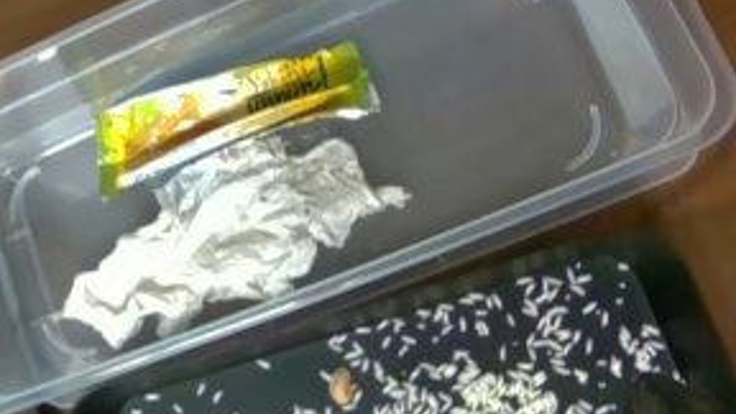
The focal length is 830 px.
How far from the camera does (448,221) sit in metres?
0.39

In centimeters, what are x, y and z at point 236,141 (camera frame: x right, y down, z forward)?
(-6.2, -3.0, 38.4)

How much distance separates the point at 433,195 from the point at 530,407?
0.10 m

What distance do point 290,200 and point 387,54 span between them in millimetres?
86

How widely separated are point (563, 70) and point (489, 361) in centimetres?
13.4

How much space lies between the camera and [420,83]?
400 millimetres

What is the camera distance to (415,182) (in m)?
0.39

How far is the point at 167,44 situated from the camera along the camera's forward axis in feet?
1.26

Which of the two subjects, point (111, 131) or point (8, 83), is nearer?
point (8, 83)

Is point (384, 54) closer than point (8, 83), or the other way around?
point (8, 83)

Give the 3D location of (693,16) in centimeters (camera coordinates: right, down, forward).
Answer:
(10.6, -6.4, 29.8)

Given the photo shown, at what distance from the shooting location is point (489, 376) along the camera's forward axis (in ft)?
1.28

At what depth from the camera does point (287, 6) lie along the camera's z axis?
39.5cm

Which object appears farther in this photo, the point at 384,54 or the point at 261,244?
the point at 384,54

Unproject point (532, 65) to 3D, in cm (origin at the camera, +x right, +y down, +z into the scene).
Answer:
(7.3, -6.5, 39.7)

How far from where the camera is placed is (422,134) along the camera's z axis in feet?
1.30

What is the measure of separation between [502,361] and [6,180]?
9.98 inches

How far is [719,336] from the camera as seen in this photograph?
386mm

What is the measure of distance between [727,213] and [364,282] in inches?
6.18

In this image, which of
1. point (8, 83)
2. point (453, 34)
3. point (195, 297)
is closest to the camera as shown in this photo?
point (8, 83)

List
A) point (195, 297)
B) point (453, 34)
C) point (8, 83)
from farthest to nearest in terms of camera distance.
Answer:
point (453, 34) → point (195, 297) → point (8, 83)

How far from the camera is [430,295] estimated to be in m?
0.39

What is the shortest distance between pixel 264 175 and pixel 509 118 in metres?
0.11
